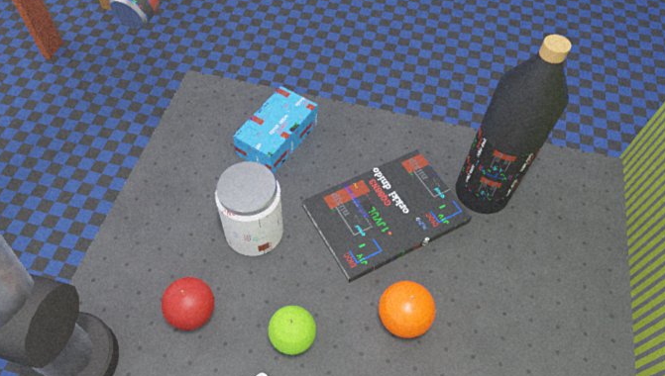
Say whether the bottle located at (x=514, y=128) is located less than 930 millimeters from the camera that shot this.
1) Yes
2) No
1) Yes
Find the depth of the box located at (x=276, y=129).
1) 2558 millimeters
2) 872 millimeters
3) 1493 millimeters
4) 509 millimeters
2) 872 millimeters
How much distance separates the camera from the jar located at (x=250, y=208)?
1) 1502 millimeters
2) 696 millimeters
2) 696 millimeters
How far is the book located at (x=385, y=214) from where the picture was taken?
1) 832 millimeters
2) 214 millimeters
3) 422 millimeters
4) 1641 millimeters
1) 832 millimeters
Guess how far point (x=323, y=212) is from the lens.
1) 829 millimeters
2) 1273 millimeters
1) 829 millimeters
